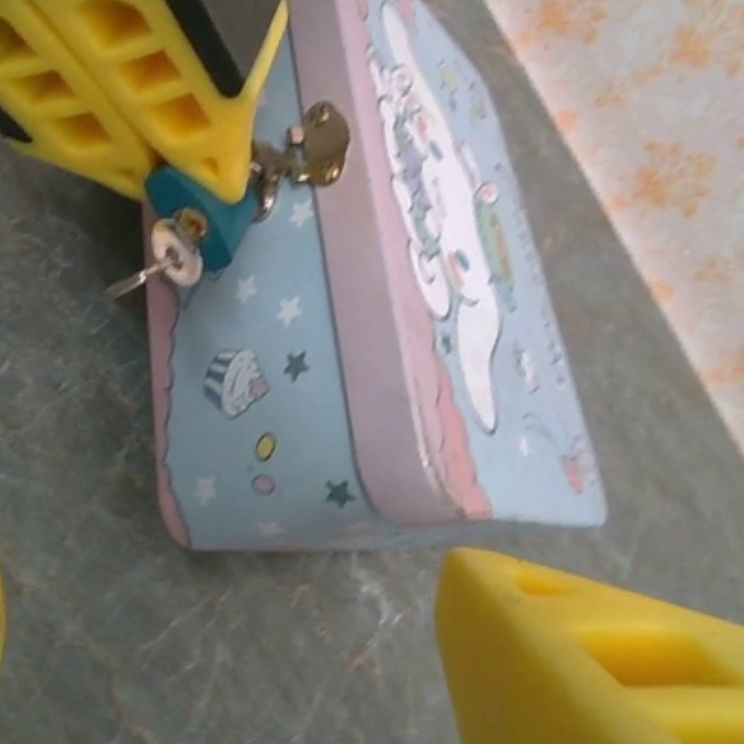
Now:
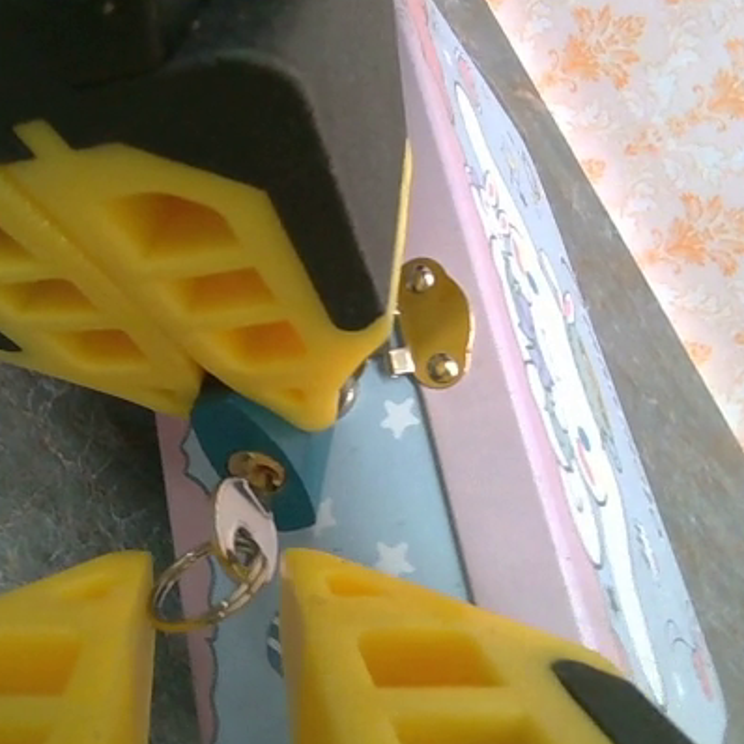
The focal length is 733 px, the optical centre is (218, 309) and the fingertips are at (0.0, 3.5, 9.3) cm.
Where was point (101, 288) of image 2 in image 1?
[77, 76]
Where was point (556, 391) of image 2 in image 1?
[433, 214]
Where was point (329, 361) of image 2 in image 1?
[226, 130]
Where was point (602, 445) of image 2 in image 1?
[490, 280]
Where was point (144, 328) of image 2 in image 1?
[107, 109]
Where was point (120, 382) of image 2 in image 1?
[96, 164]
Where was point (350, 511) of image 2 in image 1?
[265, 282]
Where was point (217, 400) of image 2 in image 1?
[161, 173]
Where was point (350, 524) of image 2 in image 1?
[265, 291]
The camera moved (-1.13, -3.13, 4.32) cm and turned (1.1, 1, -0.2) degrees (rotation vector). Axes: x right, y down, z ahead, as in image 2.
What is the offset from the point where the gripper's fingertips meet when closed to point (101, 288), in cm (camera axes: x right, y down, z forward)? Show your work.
In image 1: (77, 76)
Lens distortion: small
Corrected for the turn = (77, 76) rotated by (-1.1, -1, 0.2) degrees = (65, 90)
Shift in y = 90 - 288 = -198 px
Pixels from centre = 90 - 309 = -219 px
Depth = (focal length · move down - pixels from centre · move ahead) / shift = (733 · (-3.13) - (-219) · 4.32) / (-198) = (-2294.29 - (-946.08)) / (-198) = -1348.21 / (-198) = 6.8 cm
Right of the camera = (x - centre x) · depth / focal length = (101 - 218) · 6.8 / 733 = -1.1 cm
Down from the camera = (y - centre y) · depth / focal length = (288 - 309) · 6.8 / 733 = -0.2 cm
Offset = (right, down, depth) - fingertips = (-1.1, -0.2, 6.8) - (0.0, 3.5, 9.3) = (-1.1, -3.7, -2.5) cm
Would closing now pinch that exact spot? no
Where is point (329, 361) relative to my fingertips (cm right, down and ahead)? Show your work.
In image 1: (226, 130)
Lens distortion: small
Corrected for the turn = (226, 130) rotated by (-1.1, -1, 0.2) degrees = (214, 145)
Shift in y = 145 - 361 = -216 px
Pixels from centre = 145 - 309 = -164 px
Depth = (focal length · move down - pixels from centre · move ahead) / shift = (733 · (-3.13) - (-164) · 4.32) / (-216) = (-2294.29 - (-708.48)) / (-216) = -1585.81 / (-216) = 7.3 cm
Right of the camera = (x - centre x) · depth / focal length = (329 - 218) · 7.3 / 733 = 1.1 cm
Down from the camera = (y - centre y) · depth / focal length = (361 - 309) · 7.3 / 733 = 0.5 cm
Offset = (right, down, depth) - fingertips = (1.1, 0.5, 7.3) - (0.0, 3.5, 9.3) = (1.1, -3.0, -2.0) cm
Would closing now pinch that exact spot? no
